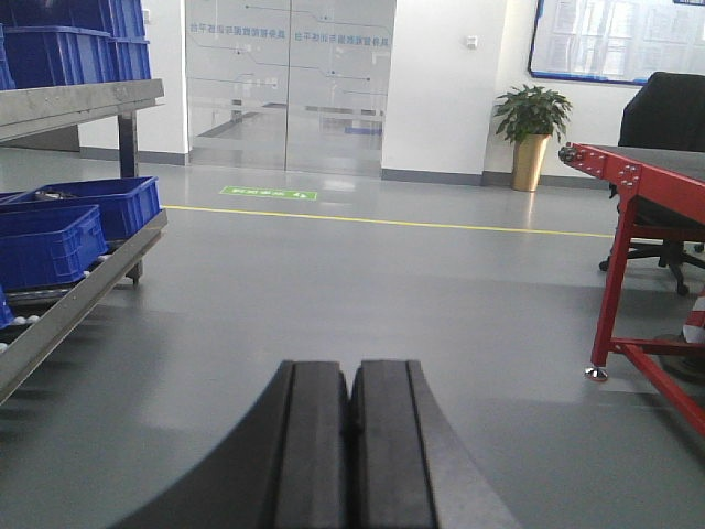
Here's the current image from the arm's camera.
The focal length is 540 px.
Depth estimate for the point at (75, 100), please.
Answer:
54.4 in
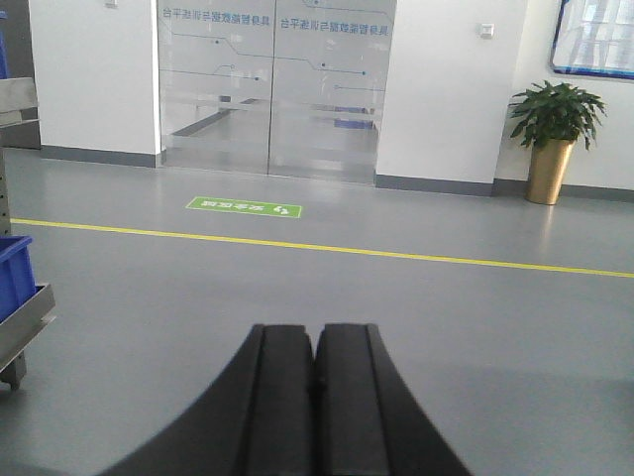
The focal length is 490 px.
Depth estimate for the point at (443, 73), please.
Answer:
144.0 in
